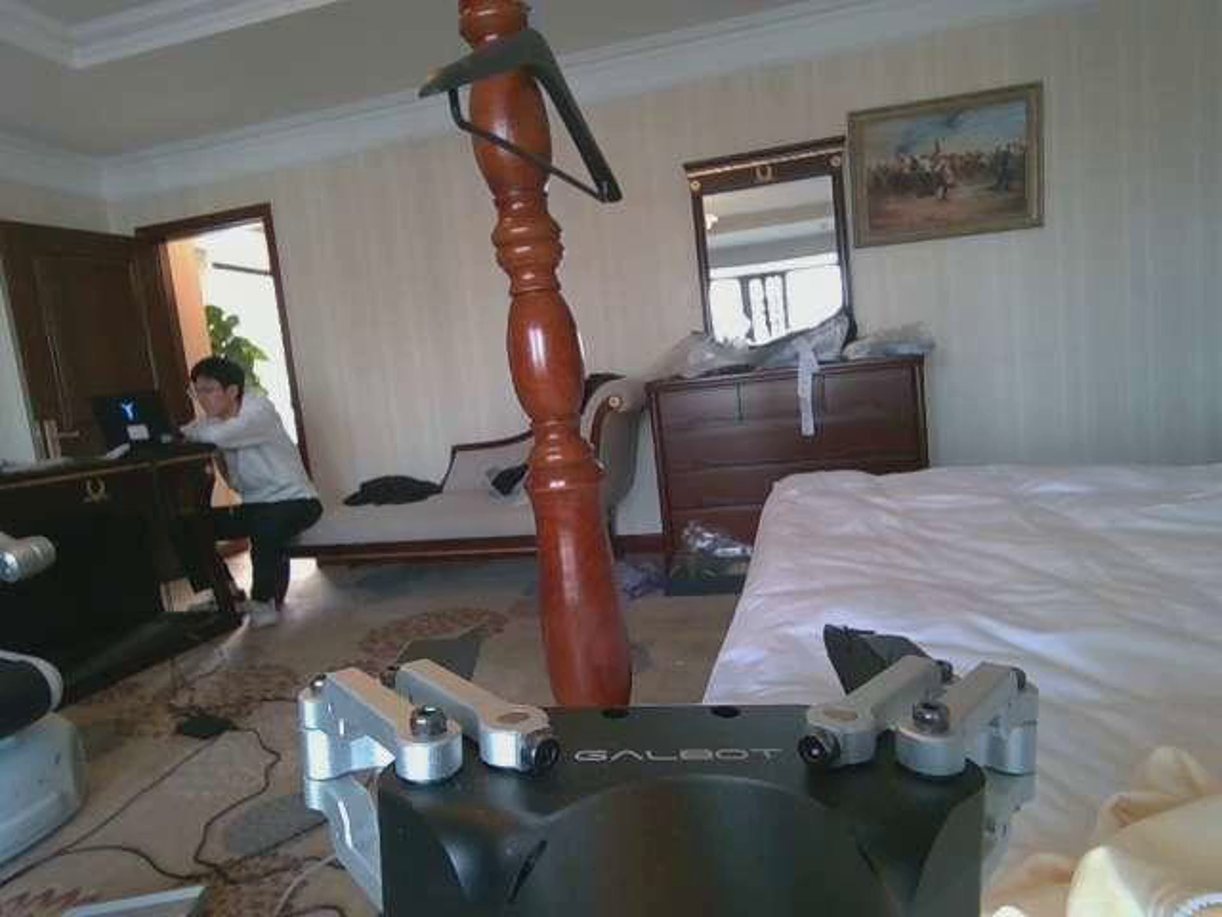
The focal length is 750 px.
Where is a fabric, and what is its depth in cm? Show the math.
Pixel: (260, 459)
Edge pixels: (223, 477), (290, 439)
Size in pixels = sqrt((290 - 223)^2 + (477 - 439)^2) = 77 px
True size: about 33.4 cm
Distance = focal length * true size / size in pixels = 750 * 33.4 / 77 = 325.3 cm
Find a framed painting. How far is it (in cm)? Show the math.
Pixel: (944, 167)
Edge pixels: (940, 100), (956, 235)
Size in pixels = sqrt((956 - 940)^2 + (235 - 100)^2) = 136 px
True size: about 60.4 cm
Distance = focal length * true size / size in pixels = 750 * 60.4 / 136 = 333.1 cm
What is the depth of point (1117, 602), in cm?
80.7
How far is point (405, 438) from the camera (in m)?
4.266
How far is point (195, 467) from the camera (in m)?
3.202
